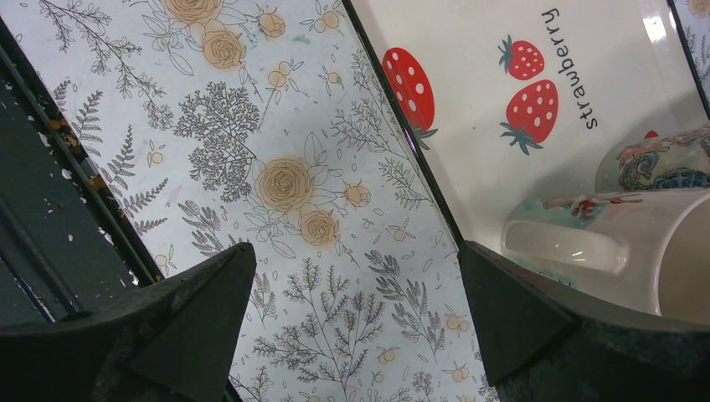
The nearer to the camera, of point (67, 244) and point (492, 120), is point (67, 244).
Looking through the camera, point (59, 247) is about 24.4 cm away.
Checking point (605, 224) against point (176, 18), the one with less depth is point (605, 224).
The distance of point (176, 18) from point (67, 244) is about 17.3 cm.
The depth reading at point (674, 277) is 23.0 cm.
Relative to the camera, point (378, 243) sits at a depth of 28.8 cm.
